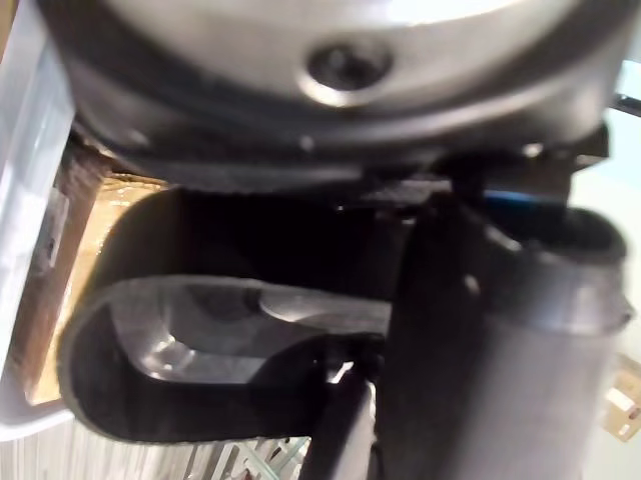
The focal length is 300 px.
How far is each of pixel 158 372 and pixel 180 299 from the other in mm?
48

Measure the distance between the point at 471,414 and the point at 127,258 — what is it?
78mm

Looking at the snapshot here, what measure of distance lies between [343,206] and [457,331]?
0.043m

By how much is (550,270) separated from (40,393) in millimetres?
469

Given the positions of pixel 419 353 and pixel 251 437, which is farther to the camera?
pixel 251 437

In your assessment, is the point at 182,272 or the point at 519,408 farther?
the point at 182,272

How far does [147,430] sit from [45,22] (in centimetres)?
14.8

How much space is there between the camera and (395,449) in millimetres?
67

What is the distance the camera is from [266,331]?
0.145 meters

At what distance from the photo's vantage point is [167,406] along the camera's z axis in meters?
0.143

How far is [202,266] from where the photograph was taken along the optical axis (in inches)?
2.74

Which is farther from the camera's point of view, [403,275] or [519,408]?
[403,275]

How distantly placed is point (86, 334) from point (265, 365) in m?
0.084

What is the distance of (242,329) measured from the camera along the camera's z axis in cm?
14.1

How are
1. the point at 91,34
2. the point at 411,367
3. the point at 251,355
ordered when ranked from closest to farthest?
the point at 91,34 → the point at 411,367 → the point at 251,355

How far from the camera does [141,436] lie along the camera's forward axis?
0.130 meters

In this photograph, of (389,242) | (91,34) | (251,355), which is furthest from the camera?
(251,355)

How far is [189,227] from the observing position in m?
0.074

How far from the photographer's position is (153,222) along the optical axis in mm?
75

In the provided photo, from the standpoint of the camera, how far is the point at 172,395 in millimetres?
146

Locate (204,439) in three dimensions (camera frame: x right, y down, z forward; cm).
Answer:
(-6.1, 8.7, 14.3)

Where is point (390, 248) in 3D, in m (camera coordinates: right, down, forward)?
(0.017, -0.002, 0.087)

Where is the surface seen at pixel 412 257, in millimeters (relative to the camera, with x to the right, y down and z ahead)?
(17, 0, 64)
